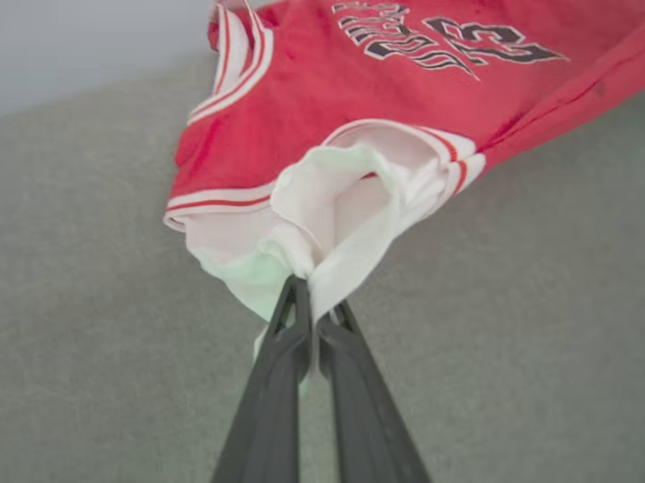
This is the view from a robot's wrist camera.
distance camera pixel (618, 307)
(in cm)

22.7 centimetres

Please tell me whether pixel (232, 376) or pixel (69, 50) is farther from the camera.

pixel (69, 50)

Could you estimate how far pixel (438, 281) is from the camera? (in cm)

22.6 centimetres

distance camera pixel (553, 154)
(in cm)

26.8 centimetres

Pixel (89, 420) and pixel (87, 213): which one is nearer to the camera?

pixel (89, 420)

